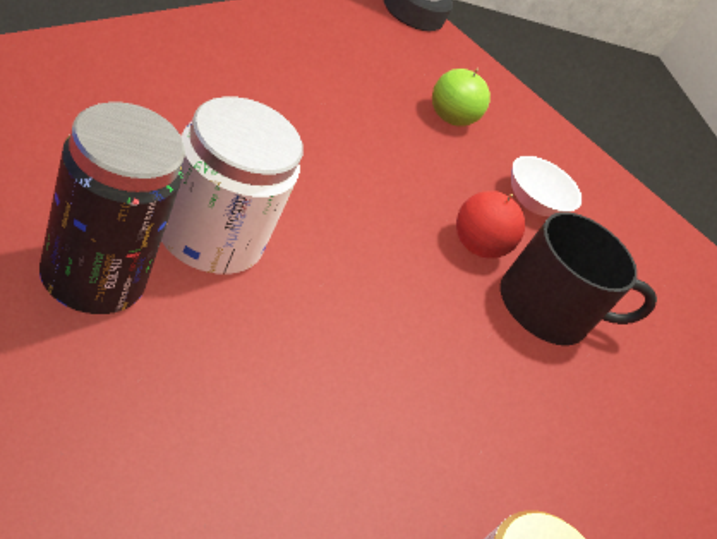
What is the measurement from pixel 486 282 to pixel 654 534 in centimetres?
24.6

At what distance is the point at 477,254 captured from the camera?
0.755 metres

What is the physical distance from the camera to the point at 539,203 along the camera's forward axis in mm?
822

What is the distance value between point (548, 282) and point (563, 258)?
8.8cm

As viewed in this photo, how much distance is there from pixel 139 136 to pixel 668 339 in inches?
21.44

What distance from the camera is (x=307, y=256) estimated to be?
680mm

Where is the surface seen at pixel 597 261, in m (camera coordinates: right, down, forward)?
(0.217, -0.007, 0.757)

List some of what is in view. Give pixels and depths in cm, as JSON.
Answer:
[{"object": "bowl", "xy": [544, 187], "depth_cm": 88.2}, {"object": "mug", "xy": [563, 294], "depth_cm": 69.1}, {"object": "jar", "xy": [232, 184], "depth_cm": 56.1}]

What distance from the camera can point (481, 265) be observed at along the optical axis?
763mm

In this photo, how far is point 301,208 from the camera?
2.352 feet

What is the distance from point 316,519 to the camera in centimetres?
52.4

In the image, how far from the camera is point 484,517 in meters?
0.577

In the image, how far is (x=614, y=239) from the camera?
2.425 ft

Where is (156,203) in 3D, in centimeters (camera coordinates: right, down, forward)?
(-12.1, -4.0, 49.5)

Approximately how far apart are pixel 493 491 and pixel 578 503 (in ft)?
0.238
